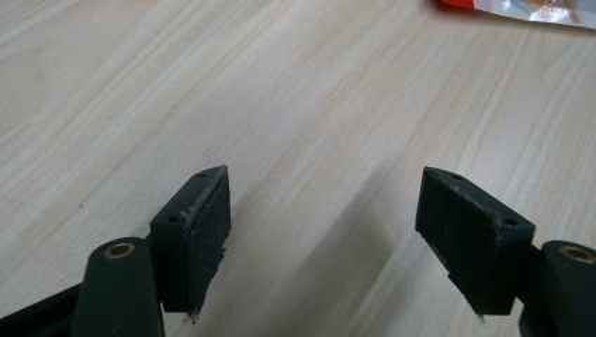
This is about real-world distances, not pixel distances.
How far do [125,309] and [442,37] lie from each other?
6.80 inches

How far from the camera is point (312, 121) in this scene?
0.434 feet

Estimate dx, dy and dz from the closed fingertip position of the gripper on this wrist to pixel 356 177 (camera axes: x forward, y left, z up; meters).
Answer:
(0.013, -0.014, 0.004)

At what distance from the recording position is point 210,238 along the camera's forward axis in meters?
0.077

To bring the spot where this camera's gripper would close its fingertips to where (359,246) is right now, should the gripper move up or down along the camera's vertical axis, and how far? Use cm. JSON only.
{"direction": "down", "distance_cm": 2.3}

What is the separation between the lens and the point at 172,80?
13.1 centimetres

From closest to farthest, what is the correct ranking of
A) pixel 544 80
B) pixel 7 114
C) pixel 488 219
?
1. pixel 488 219
2. pixel 7 114
3. pixel 544 80

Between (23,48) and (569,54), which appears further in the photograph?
(569,54)

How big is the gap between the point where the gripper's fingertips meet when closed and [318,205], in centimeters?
1.0

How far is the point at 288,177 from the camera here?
0.123 m

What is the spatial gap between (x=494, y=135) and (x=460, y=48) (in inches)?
1.92

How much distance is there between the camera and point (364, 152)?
13.0 cm

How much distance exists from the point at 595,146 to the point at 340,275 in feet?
0.453

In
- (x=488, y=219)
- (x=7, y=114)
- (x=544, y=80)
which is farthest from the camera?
(x=544, y=80)

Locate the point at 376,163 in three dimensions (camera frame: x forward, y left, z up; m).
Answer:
(0.129, -0.033, 0.002)

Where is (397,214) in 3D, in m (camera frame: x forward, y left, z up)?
(0.123, -0.040, -0.018)

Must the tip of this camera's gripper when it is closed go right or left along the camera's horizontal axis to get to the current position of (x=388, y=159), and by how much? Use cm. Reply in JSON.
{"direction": "right", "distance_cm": 2.9}

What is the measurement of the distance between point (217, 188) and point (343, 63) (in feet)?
0.303

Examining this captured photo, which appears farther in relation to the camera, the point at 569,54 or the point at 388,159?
the point at 569,54

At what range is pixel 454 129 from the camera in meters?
0.139

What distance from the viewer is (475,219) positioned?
71 millimetres

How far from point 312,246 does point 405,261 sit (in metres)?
0.037

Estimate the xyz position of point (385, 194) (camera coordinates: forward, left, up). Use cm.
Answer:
(12.6, -3.6, -1.1)

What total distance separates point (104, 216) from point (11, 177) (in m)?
0.037

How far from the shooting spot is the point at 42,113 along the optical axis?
120mm

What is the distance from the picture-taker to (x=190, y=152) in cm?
12.2

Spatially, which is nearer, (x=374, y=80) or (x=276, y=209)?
(x=276, y=209)
